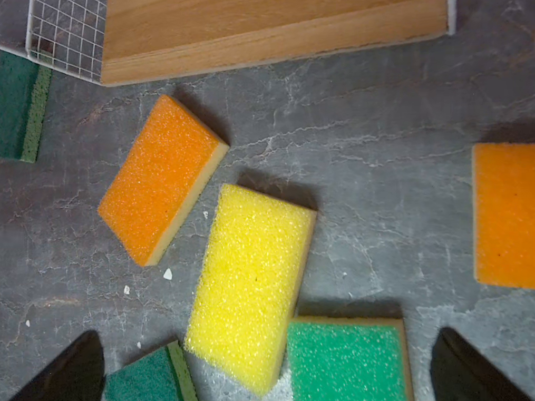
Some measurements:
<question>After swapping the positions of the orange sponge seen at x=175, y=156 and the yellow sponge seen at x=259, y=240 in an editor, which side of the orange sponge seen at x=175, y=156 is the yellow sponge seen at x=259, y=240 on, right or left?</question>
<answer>Left</answer>
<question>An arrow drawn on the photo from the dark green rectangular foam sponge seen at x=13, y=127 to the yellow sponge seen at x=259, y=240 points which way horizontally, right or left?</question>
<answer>Right</answer>
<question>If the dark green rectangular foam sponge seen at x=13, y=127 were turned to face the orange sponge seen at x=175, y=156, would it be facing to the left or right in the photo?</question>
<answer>Right</answer>
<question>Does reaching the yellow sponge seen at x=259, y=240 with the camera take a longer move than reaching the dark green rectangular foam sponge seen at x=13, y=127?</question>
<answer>No</answer>
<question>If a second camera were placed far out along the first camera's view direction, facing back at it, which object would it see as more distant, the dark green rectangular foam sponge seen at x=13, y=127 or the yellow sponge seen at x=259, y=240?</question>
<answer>The yellow sponge</answer>
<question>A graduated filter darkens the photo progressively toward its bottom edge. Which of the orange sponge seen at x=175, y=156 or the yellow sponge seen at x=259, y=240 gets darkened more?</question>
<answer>The yellow sponge</answer>
